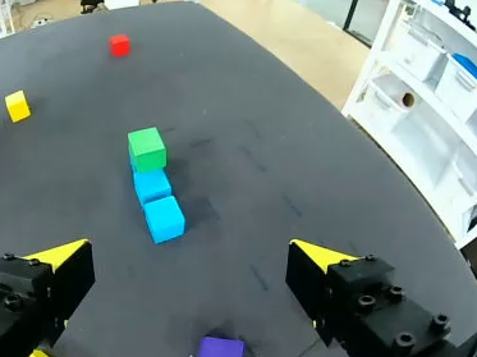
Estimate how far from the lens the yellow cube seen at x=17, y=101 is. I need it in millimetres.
321 millimetres
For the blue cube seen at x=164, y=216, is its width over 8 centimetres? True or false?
False
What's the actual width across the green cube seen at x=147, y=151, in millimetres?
34 millimetres
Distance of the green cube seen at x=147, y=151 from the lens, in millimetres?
249 millimetres
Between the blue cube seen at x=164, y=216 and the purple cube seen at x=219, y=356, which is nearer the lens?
The purple cube
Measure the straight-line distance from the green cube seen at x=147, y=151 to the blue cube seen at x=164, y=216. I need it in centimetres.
6.2 centimetres
